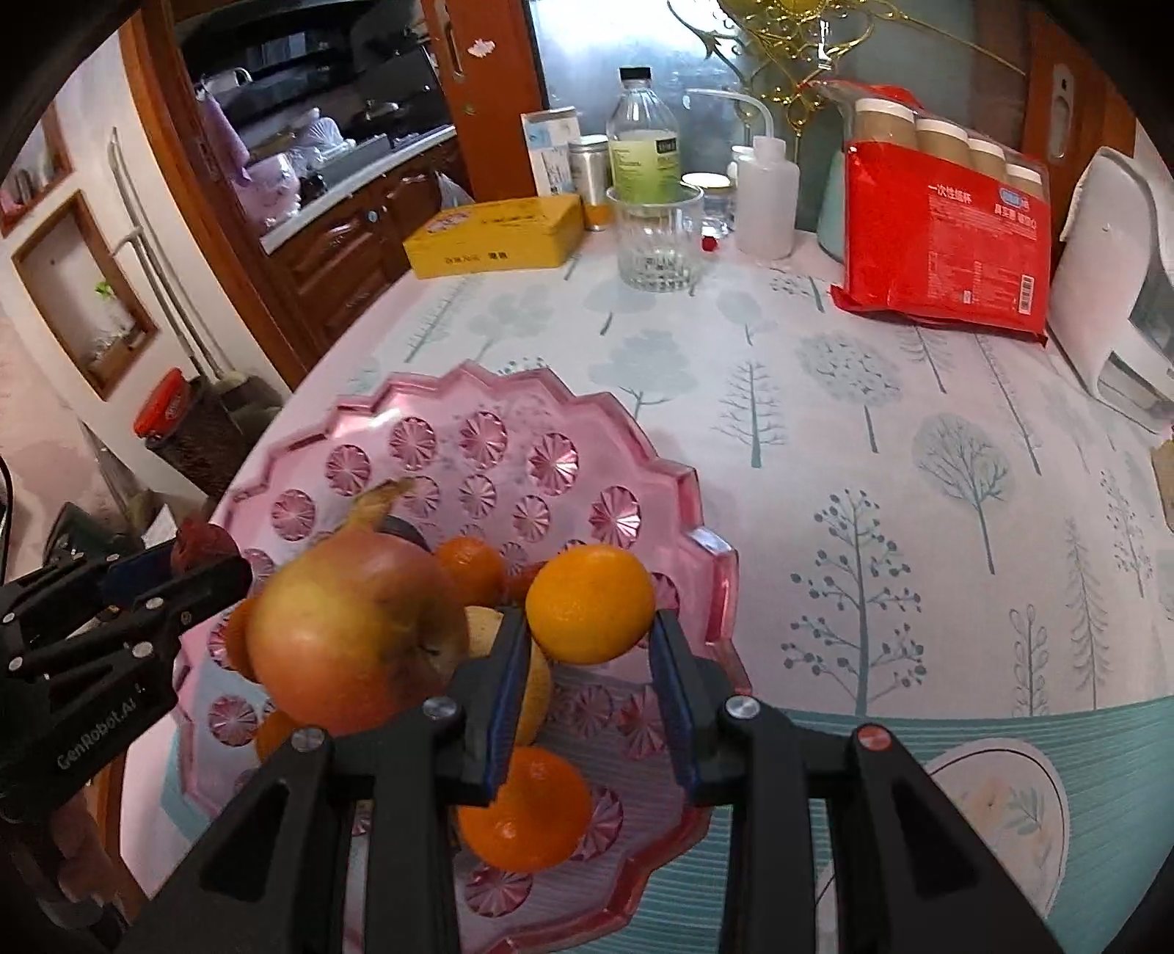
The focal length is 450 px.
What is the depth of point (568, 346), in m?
0.327
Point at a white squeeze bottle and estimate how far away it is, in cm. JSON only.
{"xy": [767, 191], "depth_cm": 32.1}
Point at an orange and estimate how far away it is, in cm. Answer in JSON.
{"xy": [591, 601], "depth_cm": 10.7}
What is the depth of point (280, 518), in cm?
21.4
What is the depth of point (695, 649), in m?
0.137
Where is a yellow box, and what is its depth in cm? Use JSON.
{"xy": [491, 235], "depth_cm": 38.2}
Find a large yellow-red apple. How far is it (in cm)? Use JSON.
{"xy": [352, 630], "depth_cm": 9.3}
